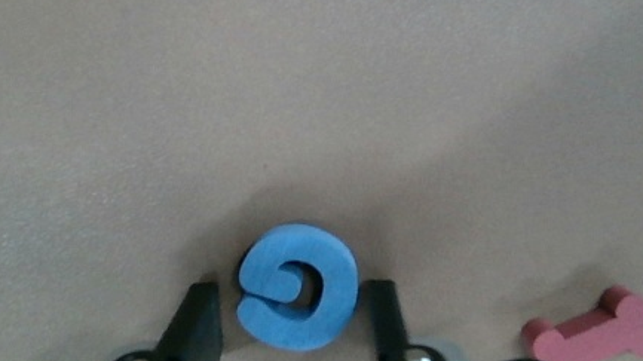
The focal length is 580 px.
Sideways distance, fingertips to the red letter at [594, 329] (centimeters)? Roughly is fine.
Probably 8 centimeters to the right.
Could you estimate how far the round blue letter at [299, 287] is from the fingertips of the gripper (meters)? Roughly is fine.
About 0.02 meters straight-line.
